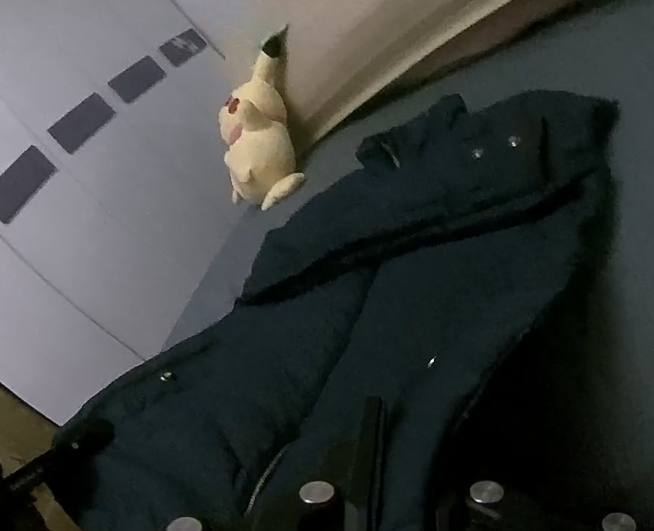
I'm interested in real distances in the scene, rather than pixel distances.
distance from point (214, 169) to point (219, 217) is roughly 9.1 in
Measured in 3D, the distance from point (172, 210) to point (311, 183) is 41.0 in.
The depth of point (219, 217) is 72.8 in.
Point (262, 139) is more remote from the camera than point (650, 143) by 23.1 in.
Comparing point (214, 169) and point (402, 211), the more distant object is point (214, 169).
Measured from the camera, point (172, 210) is 66.3 in away.
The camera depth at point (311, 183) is 33.1 in.
